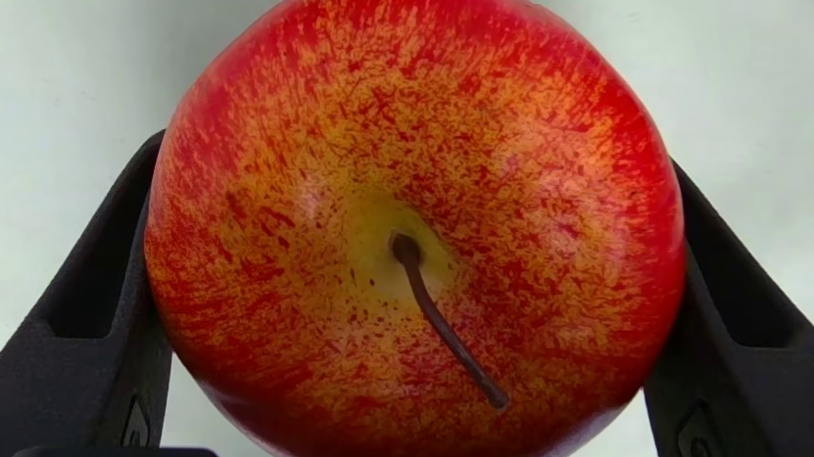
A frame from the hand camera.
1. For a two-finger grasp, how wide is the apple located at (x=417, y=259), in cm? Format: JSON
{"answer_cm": 6.5}
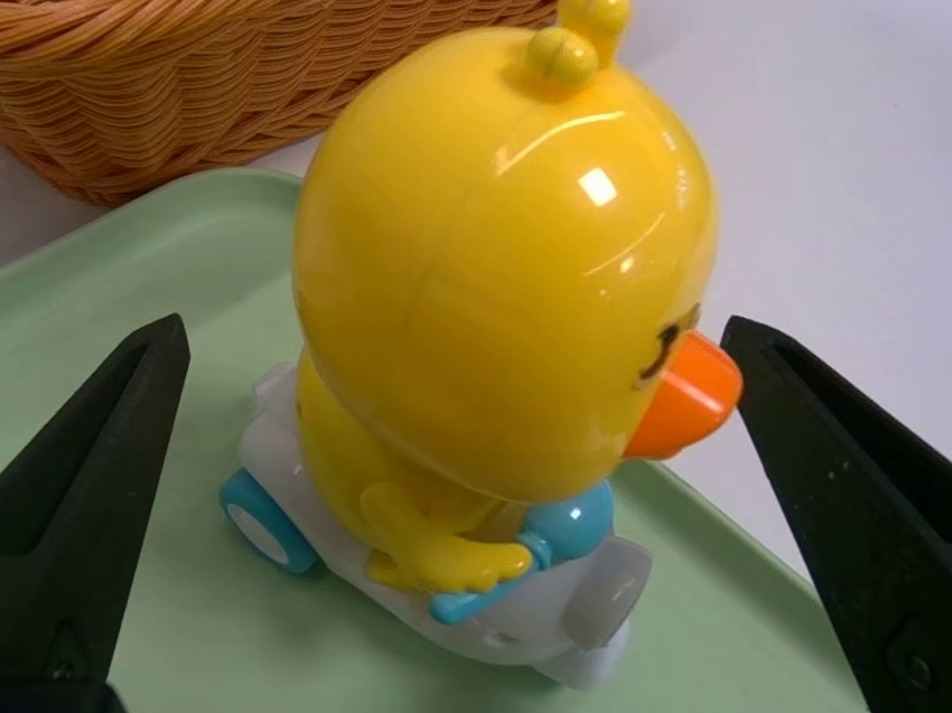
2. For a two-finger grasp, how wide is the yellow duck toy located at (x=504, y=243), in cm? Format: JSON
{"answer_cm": 5.4}
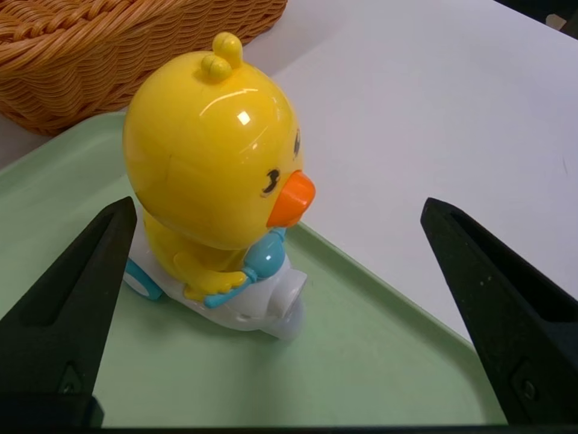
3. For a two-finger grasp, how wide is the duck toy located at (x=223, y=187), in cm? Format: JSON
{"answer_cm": 5.3}
